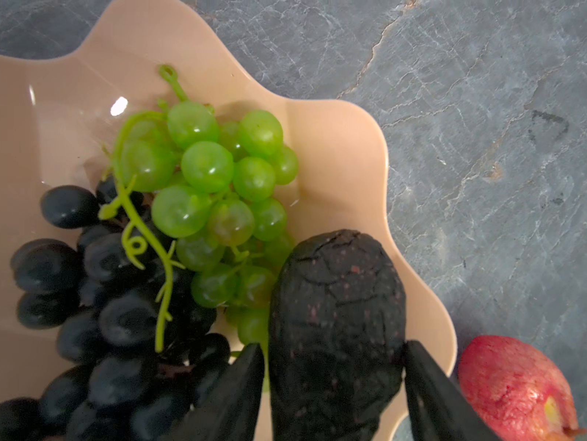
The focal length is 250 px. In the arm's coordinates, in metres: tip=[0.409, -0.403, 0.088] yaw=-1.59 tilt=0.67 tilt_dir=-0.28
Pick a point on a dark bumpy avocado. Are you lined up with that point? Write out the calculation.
Dark bumpy avocado: at (337, 304)
Where the gripper would land, going straight down: (325, 361)
Gap right in the image ≈ 0.001 m
Gap up in the image ≈ 0.022 m
Image right, in the arm's axes = (cos(yaw), sin(yaw)) = (cos(-1.59), sin(-1.59)) = (-0.019, -1.000)
Image up, in the arm's axes = (-sin(yaw), cos(yaw)) = (1.000, -0.019)
Move = gap right * image right + gap up * image up = 0.001 * (-0.019, -1.000) + 0.022 * (1.000, -0.019) = (0.022, -0.001) m
Goal = tip + move = (0.409, -0.403) + (0.022, -0.001) = (0.431, -0.404) m
Distance to move = sqrt(0.022^2 + (-0.001)^2) = 0.022 m
Lined up (within 0.02 m)? 0.022 >= 0.02, so no
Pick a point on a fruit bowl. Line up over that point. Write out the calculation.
Fruit bowl: at (51, 109)
Where the gripper would land, going straight down: (325, 361)
Gap right in the image ≈ -0.118 m
Gap up in the image ≈ 0.097 m
Image right, in the arm's axes = (cos(yaw), sin(yaw)) = (cos(-1.59), sin(-1.59)) = (-0.019, -1.000)
Image up, in the arm's axes = (-sin(yaw), cos(yaw)) = (1.000, -0.019)
Move = gap right * image right + gap up * image up = -0.118 * (-0.019, -1.000) + 0.097 * (1.000, -0.019) = (0.099, 0.116) m
Goal = tip + move = (0.409, -0.403) + (0.099, 0.116) = (0.508, -0.287) m
Distance to move = sqrt(0.099^2 + 0.116^2) = 0.153 m
Lined up to begin with (within 0.02 m)? 0.153 >= 0.02, so no
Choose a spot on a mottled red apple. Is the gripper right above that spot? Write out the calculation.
Mottled red apple: at (516, 391)
Where the gripper would land, going straight down: (325, 361)
Gap right in the image ≈ 0.110 m
Gap up in the image ≈ -0.029 m
Image right, in the arm's axes = (cos(yaw), sin(yaw)) = (cos(-1.59), sin(-1.59)) = (-0.019, -1.000)
Image up, in the arm's axes = (-sin(yaw), cos(yaw)) = (1.000, -0.019)
Move = gap right * image right + gap up * image up = 0.110 * (-0.019, -1.000) + (-0.029) * (1.000, -0.019) = (-0.031, -0.109) m
Goal = tip + move = (0.409, -0.403) + (-0.031, -0.109) = (0.378, -0.512) m
Distance to move = sqrt((-0.031)^2 + (-0.109)^2) = 0.113 m
Lined up (within 0.02 m)? 0.113 >= 0.02, so no
